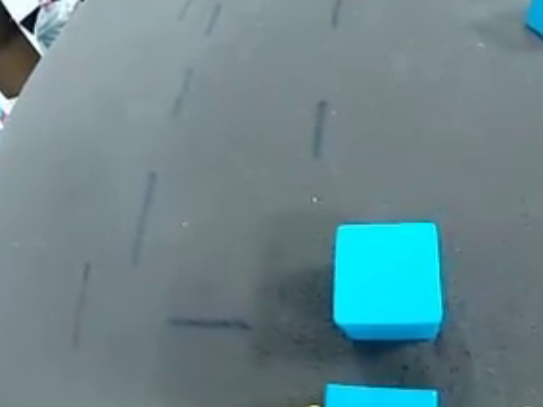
- the surface at 233,85 z-depth: 213 mm
- viewer distance to the surface at 135,119: 228 mm
- est. distance the surface at 258,398 to the surface at 233,85: 153 mm
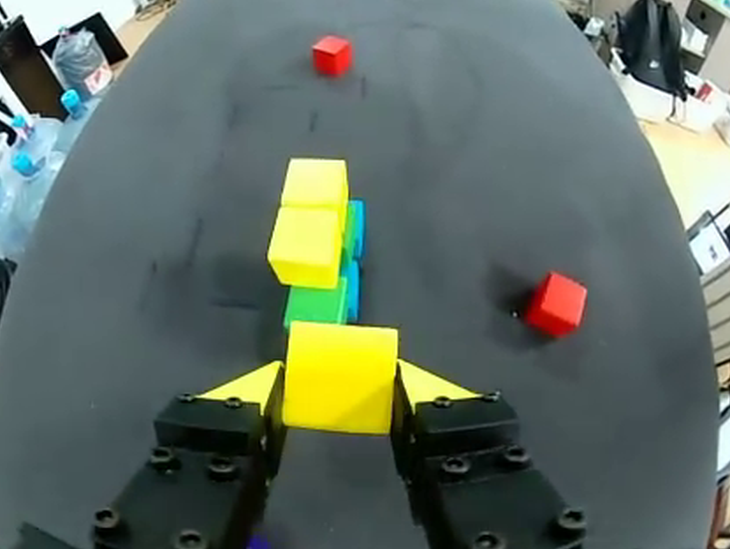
- the bright yellow cube near 342,366 z-depth: 101 mm
- viewer distance to the surface at 97,173: 304 mm
- est. distance the bright yellow cube near 342,366 to the surface at 292,180: 119 mm
